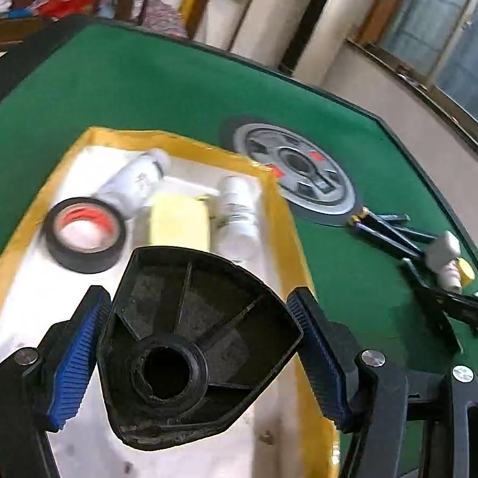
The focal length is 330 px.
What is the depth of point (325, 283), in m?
0.29
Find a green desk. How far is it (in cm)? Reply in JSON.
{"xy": [121, 86], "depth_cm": 44.6}
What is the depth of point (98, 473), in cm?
12.4
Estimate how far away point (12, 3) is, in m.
1.78
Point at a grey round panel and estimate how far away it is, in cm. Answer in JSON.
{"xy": [297, 178], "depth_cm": 41.4}
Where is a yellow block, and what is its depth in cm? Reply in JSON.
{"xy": [178, 224], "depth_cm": 25.4}
